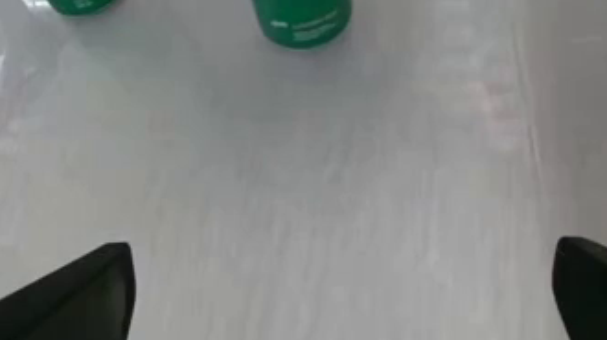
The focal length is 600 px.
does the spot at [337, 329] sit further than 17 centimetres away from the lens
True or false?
true
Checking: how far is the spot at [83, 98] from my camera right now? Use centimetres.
approx. 43 centimetres
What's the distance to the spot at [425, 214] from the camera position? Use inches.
approx. 14 inches
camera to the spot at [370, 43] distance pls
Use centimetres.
approx. 41 centimetres
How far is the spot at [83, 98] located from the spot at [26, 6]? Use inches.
approx. 5 inches
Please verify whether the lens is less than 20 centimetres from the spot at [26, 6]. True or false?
false
